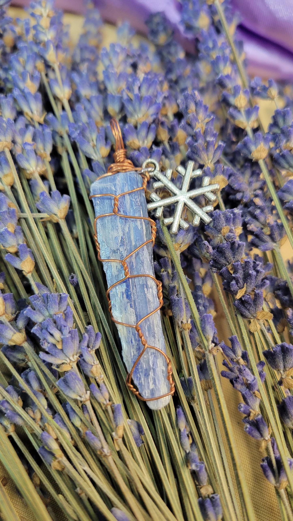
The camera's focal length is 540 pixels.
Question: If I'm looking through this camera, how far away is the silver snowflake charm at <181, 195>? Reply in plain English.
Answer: The camera is separated from the silver snowflake charm at <181, 195> by 13.1 centimetres.

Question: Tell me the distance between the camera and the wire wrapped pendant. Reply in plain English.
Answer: From where the picture was taken, the wire wrapped pendant is about 12.1 centimetres away.

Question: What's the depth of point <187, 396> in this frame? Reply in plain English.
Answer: Point <187, 396> is at a depth of 11.8 centimetres.

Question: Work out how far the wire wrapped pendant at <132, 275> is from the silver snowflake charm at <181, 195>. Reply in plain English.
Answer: From the wire wrapped pendant at <132, 275> to the silver snowflake charm at <181, 195> it is 2.4 centimetres.

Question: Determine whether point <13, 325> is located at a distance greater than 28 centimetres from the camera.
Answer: no

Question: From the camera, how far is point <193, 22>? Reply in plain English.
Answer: In camera coordinates, point <193, 22> has a depth of 16.4 centimetres.

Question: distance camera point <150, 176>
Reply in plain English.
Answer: The distance from the camera to point <150, 176> is 13.7 centimetres.

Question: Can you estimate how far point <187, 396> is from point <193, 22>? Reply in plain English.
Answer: The distance of point <193, 22> from point <187, 396> is about 11.3 centimetres.

